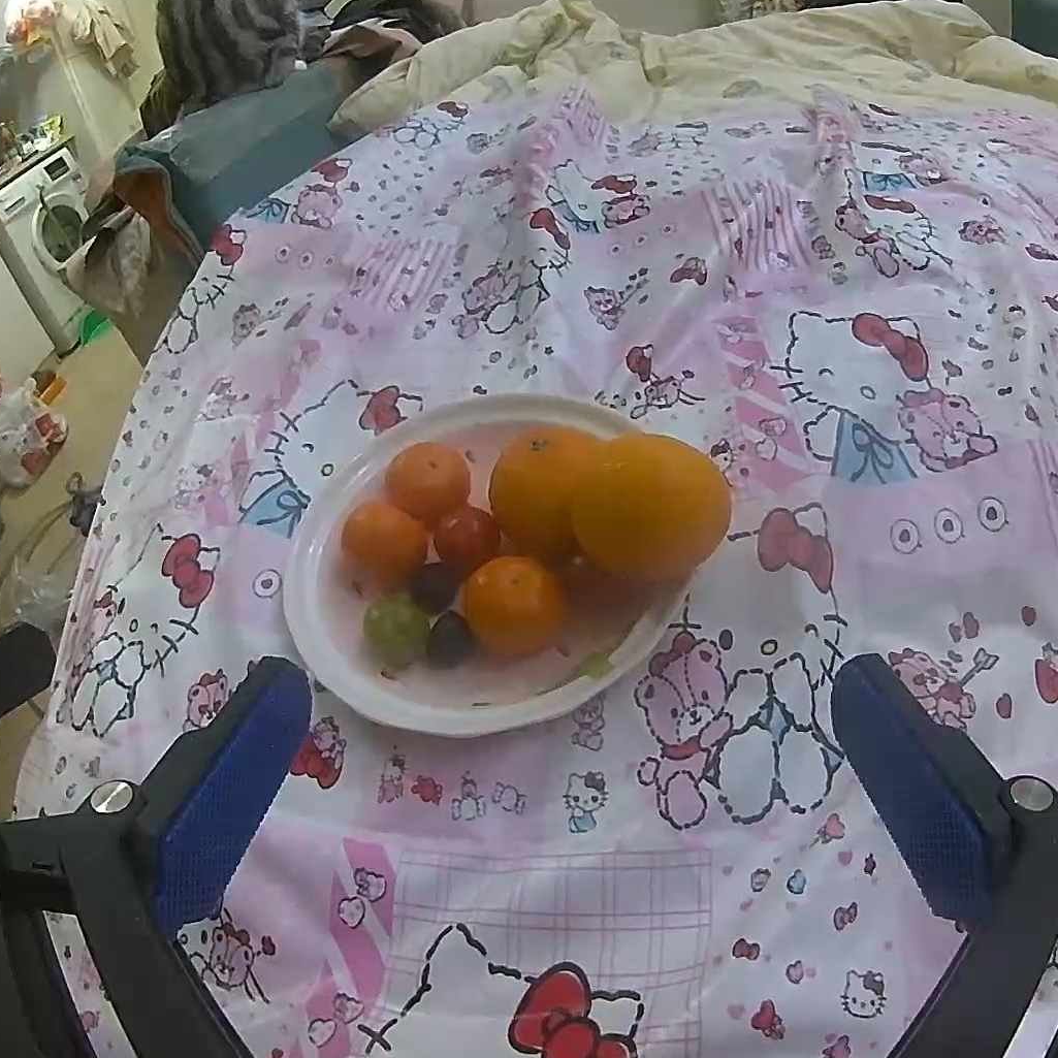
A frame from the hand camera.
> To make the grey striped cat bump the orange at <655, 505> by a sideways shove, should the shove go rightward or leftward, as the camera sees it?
rightward
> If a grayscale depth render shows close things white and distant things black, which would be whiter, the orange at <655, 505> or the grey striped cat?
the orange
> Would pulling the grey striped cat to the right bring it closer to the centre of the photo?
yes
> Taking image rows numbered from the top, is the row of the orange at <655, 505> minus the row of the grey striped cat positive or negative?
positive
